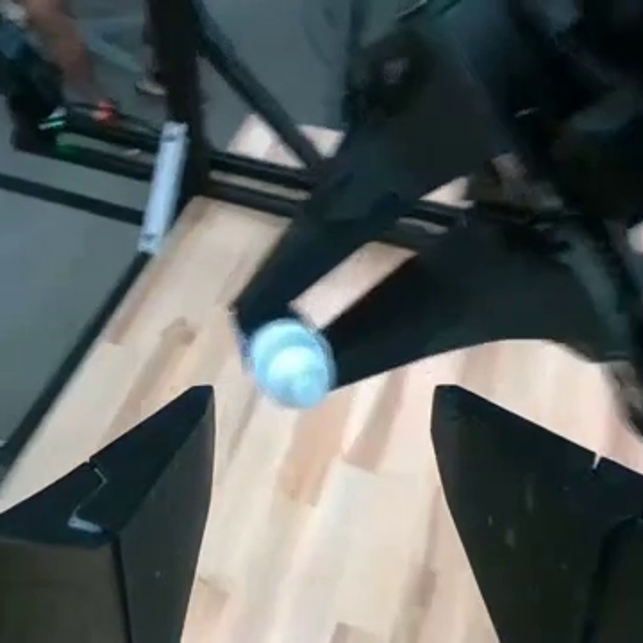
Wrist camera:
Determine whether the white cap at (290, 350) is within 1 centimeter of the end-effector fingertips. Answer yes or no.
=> no
